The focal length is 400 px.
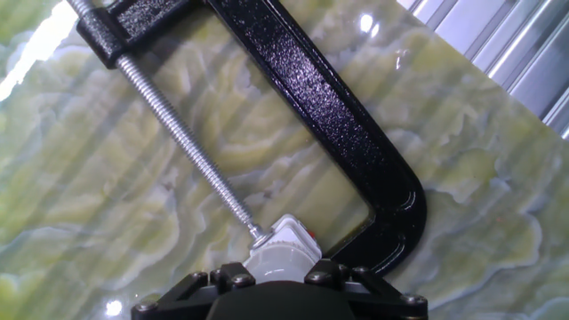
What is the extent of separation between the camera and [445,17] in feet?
1.076

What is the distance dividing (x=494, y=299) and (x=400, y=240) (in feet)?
0.321

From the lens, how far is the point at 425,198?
31.9cm

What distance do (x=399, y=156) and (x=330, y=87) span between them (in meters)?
0.077

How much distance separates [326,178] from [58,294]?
0.785 ft

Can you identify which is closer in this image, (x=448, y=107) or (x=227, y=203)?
(x=227, y=203)

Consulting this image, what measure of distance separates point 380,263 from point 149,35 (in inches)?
9.95

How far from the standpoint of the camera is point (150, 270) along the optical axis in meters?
0.330

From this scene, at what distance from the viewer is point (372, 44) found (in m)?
0.326

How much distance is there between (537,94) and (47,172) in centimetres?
40.4

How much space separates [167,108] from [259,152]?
0.079 metres

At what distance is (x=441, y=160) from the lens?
1.080 ft

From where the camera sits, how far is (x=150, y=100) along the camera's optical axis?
304 millimetres

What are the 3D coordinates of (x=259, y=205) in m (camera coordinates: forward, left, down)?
(0.330, 0.023, 0.041)

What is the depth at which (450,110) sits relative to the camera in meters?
0.328

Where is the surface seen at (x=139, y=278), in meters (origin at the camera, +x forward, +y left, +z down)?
(0.330, 0.121, 0.100)

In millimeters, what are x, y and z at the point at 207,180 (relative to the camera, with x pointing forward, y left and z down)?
(307, 61, 18)

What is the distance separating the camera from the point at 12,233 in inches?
12.90

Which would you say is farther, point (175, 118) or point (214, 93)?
point (214, 93)

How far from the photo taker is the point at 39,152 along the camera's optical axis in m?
0.326

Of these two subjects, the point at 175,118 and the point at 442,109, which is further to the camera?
the point at 442,109
